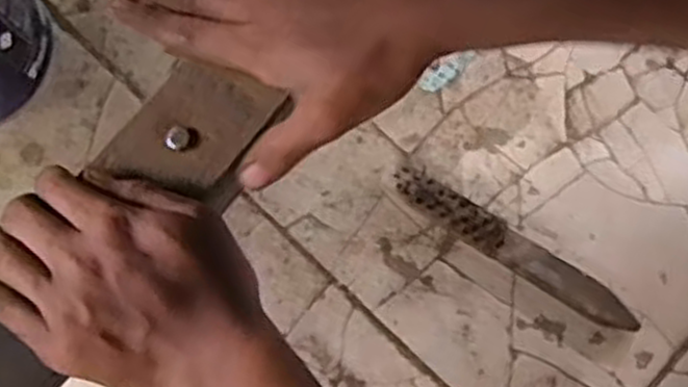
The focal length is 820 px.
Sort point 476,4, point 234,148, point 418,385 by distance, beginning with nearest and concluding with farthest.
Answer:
1. point 476,4
2. point 234,148
3. point 418,385

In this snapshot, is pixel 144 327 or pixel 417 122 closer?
pixel 144 327

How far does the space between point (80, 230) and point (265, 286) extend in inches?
11.15

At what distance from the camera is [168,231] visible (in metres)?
0.405

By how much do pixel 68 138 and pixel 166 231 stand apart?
35.8 centimetres

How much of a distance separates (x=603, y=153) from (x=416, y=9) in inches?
13.45

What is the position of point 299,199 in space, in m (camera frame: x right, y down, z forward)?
(-0.036, 0.005, 0.691)

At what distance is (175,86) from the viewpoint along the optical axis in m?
0.461

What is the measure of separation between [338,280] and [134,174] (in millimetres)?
263

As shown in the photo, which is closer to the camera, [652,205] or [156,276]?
[156,276]

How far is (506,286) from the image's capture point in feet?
2.134

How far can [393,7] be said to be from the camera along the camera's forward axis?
0.384 meters

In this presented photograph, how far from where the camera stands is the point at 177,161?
0.448 m

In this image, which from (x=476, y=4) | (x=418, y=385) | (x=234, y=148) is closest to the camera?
(x=476, y=4)

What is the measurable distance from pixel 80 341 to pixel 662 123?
0.487 m

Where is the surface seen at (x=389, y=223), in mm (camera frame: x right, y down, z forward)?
(39, 25, 678)

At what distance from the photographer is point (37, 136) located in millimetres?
725

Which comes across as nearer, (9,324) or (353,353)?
(9,324)

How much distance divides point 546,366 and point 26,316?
1.282 feet

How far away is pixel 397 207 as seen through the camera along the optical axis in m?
0.679

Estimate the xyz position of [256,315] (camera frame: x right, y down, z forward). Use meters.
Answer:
(-0.042, 0.060, 0.403)

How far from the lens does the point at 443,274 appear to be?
661 millimetres

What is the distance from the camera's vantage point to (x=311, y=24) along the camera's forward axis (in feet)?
1.341
